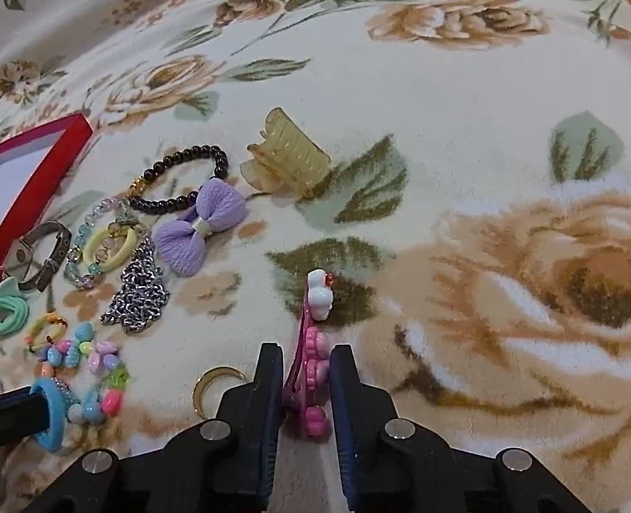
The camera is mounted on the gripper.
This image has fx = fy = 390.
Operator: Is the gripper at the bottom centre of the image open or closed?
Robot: Partly open, around a pink item
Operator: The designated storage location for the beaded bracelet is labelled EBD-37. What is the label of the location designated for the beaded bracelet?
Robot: The designated location is labelled EBD-37.
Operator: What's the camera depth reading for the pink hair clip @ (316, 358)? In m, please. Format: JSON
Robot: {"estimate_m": 0.126}
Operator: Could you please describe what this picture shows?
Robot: The picture shows a two-jawed black gripper around a pink accessory with a white figure at its top, with beaded bracelets, a purple bow, a translucent yellowish claw clip, a silver chain and other small accessories on a floral cloth.
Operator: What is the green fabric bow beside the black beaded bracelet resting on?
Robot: The fabric bow beside the black beaded bracelet is purple rather than green, and it is resting on a floral-patterned cloth.
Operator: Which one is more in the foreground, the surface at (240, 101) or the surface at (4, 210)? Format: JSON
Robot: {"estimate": "surface at (240, 101)"}
